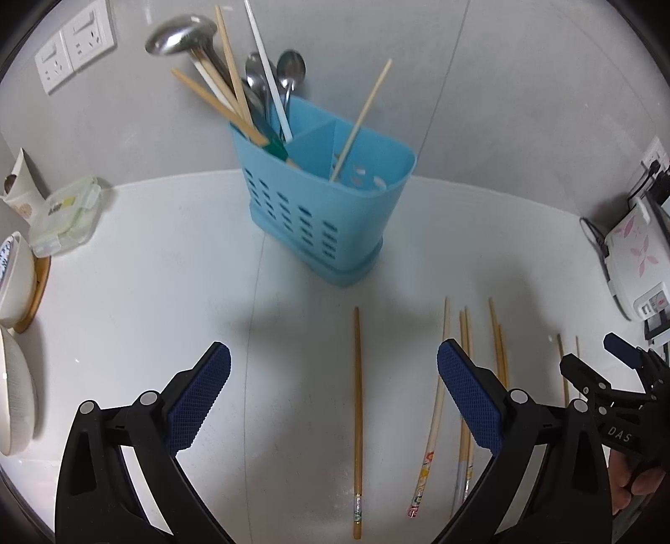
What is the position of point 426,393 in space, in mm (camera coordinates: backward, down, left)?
(-222, 116, -92)

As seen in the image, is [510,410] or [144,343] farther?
[144,343]

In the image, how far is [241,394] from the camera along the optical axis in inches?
8.33

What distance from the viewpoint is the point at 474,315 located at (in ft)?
0.863

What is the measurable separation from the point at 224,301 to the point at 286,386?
0.356 ft

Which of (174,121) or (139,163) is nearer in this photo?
(174,121)

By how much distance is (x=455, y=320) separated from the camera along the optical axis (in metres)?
0.259

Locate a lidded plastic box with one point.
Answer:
(63, 215)

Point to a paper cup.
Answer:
[18, 184]

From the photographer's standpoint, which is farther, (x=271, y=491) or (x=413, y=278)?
(x=413, y=278)

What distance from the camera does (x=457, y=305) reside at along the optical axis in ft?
0.879

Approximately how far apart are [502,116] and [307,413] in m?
0.419

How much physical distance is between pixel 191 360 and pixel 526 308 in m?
0.405

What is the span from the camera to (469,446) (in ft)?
0.631

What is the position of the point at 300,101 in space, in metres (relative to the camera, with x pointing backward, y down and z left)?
(-0.210, -0.171, 0.031)

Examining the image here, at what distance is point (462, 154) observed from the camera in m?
0.308

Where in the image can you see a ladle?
(180, 35)

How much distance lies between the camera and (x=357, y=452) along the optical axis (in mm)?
194

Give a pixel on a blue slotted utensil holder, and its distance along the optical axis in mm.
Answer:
(322, 209), 183 mm

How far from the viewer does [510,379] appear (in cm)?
22.8

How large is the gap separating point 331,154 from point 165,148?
0.849ft
